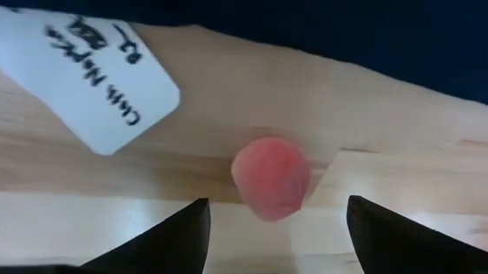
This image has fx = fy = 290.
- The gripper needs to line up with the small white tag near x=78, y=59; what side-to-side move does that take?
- 58 millimeters left.
